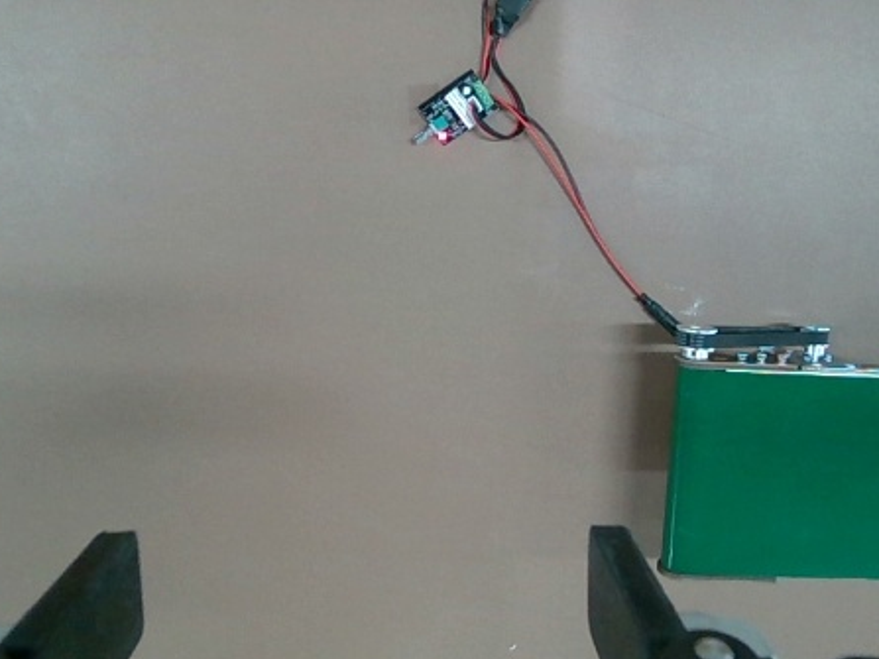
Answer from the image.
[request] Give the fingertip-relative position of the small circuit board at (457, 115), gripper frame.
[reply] 1.5 inches to the right, 5.2 inches up, 16.2 inches forward.
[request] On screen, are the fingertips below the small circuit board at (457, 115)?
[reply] Yes.
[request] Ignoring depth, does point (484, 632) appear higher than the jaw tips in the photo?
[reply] No.
